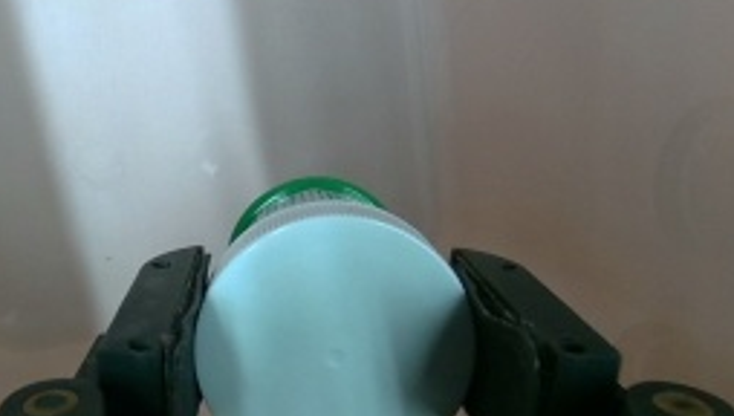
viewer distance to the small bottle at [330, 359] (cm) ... 8.7
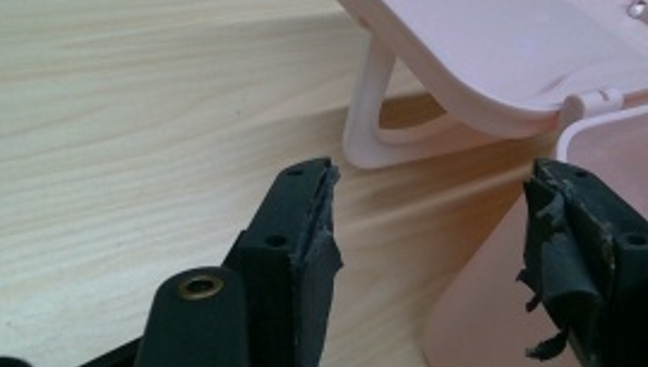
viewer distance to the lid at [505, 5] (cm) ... 26.7
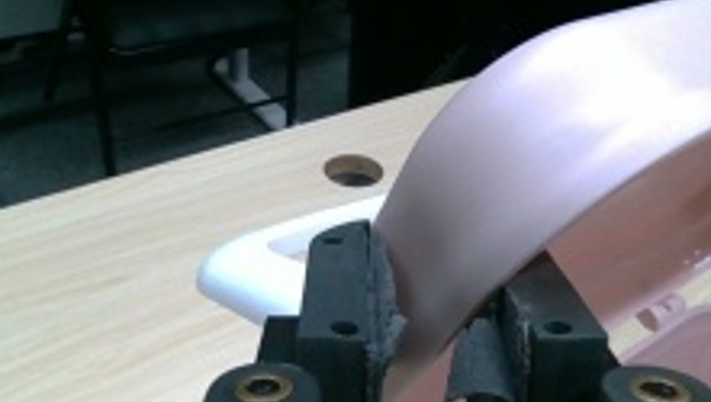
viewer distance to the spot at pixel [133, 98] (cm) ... 196.3
